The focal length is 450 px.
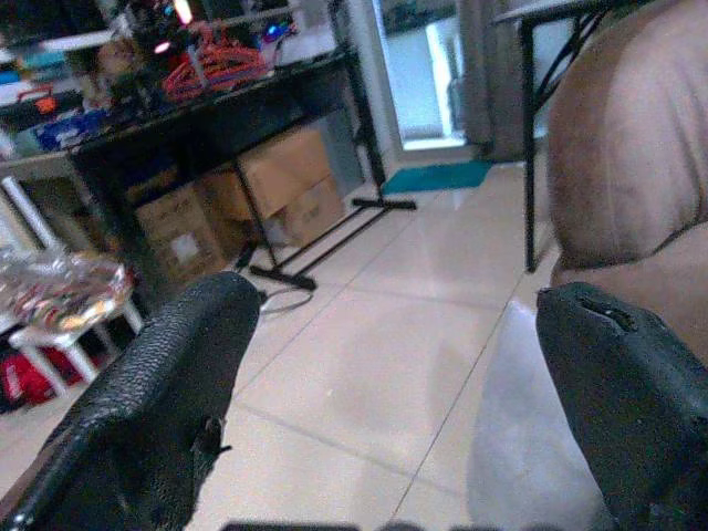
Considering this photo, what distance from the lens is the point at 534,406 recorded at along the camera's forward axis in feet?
1.851

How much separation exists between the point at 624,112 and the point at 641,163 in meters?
0.078

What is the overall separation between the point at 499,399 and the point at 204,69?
1.320 metres

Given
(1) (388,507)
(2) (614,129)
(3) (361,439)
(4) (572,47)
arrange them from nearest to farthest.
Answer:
(2) (614,129), (1) (388,507), (3) (361,439), (4) (572,47)

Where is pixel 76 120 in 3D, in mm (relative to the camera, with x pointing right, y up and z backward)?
(-976, 495, -1520)

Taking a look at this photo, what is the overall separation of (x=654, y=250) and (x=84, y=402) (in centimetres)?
81.1

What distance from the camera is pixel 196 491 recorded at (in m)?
0.073

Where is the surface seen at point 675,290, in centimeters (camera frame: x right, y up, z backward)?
(41.8, -3.4, -59.9)

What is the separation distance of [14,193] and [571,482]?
1682 mm

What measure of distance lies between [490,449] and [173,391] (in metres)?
0.661

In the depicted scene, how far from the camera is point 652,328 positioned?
7.4 cm

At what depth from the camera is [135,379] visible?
62mm

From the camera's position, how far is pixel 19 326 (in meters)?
1.435

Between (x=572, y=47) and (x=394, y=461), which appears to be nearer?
(x=394, y=461)

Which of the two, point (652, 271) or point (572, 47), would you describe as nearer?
point (652, 271)

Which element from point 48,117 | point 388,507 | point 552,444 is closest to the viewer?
point 552,444

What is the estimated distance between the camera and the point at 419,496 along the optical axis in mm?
869

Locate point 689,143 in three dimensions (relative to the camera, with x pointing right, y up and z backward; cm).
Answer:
(51.3, 19.1, -70.4)

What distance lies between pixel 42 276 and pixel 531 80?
1.372 meters

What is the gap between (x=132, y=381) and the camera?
0.203ft

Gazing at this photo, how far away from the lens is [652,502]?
2.51 inches

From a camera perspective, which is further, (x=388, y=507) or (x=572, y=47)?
(x=572, y=47)

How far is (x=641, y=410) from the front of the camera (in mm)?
67
